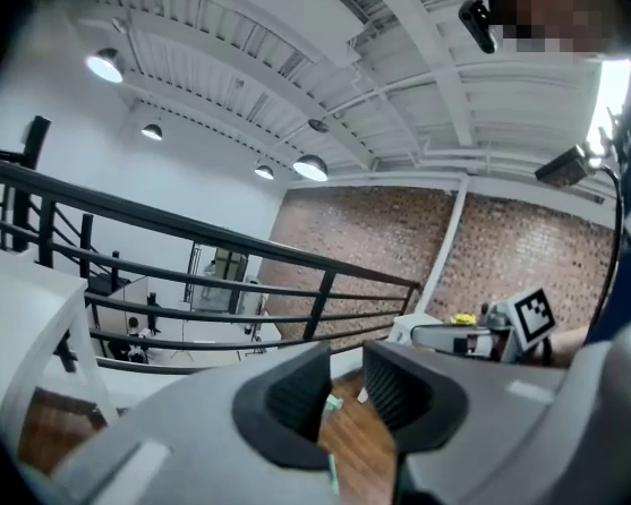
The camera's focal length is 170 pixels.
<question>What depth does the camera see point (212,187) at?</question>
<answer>Roughly 4.62 metres.</answer>
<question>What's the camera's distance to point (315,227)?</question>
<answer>I'd estimate 4.21 metres.</answer>
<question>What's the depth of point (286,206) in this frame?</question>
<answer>Around 5.88 metres.</answer>
